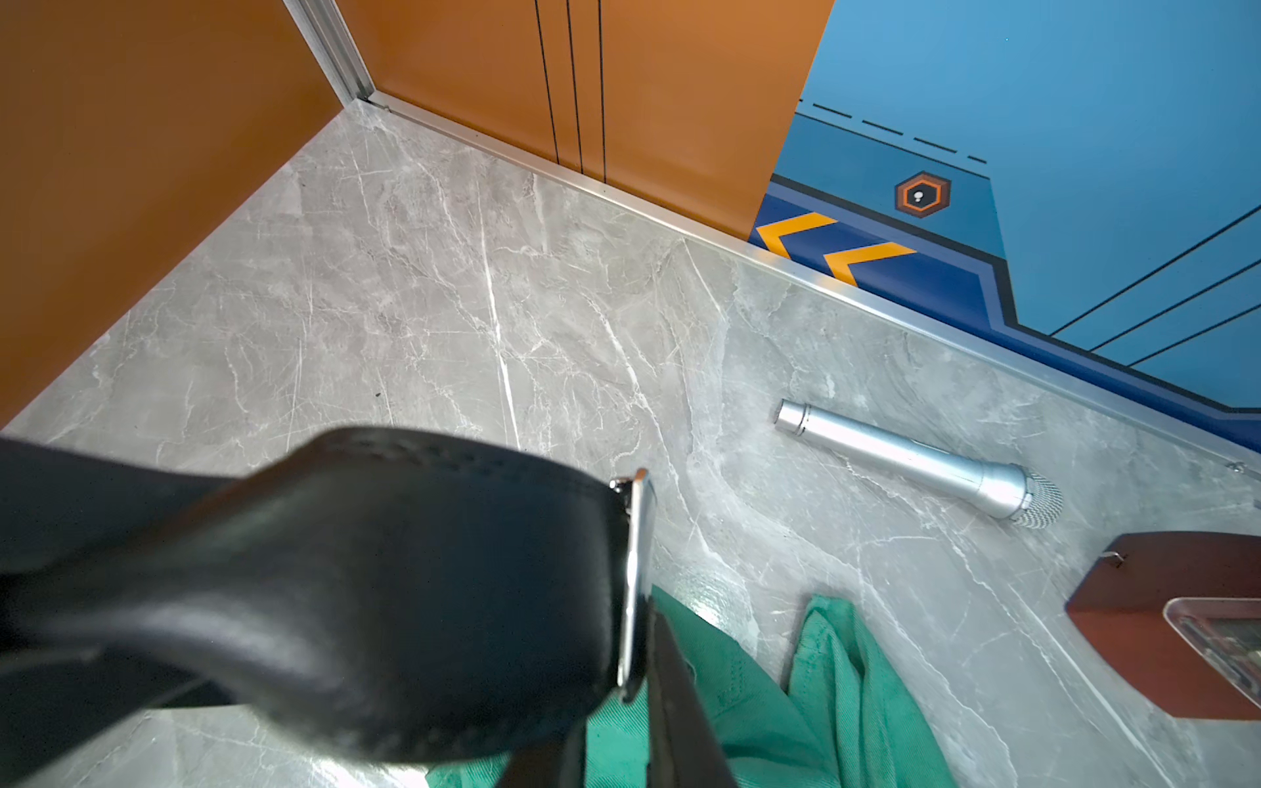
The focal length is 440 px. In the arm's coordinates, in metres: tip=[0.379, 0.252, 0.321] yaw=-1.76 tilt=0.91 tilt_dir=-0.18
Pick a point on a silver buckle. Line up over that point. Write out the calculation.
Silver buckle: at (637, 494)
Going straight down, the gripper lands at: (620, 636)
Gap right in the picture: about 0.004 m
Gap up in the picture: about 0.024 m
Picture right, in the arm's axes = (cos(yaw), sin(yaw)) = (cos(-1.76), sin(-1.76)) = (-0.188, -0.982)
Picture up, in the arm's axes = (-sin(yaw), cos(yaw)) = (0.982, -0.188)
Move = gap right * picture right + gap up * picture up = 0.004 * (-0.188, -0.982) + 0.024 * (0.982, -0.188) = (0.023, -0.008) m
New position = tip + move = (0.379, 0.252) + (0.023, -0.008) = (0.402, 0.244) m
Distance to move = sqrt(0.023^2 + (-0.008)^2) = 0.024 m
Lined up before moving (within 0.02 m)? 0.024 >= 0.02, so no
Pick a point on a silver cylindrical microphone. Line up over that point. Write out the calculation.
Silver cylindrical microphone: at (1005, 490)
Going straight down, the gripper lands at: (620, 636)
Gap right in the picture: about 0.325 m
Gap up in the picture: about 0.092 m
Picture right, in the arm's axes = (cos(yaw), sin(yaw)) = (cos(-1.76), sin(-1.76)) = (-0.188, -0.982)
Picture up, in the arm's axes = (-sin(yaw), cos(yaw)) = (0.982, -0.188)
Move = gap right * picture right + gap up * picture up = 0.325 * (-0.188, -0.982) + 0.092 * (0.982, -0.188) = (0.029, -0.336) m
New position = tip + move = (0.379, 0.252) + (0.029, -0.336) = (0.408, -0.084) m
Distance to move = sqrt(0.029^2 + (-0.336)^2) = 0.337 m
Lined up before moving (within 0.02 m)? 0.337 >= 0.02, so no
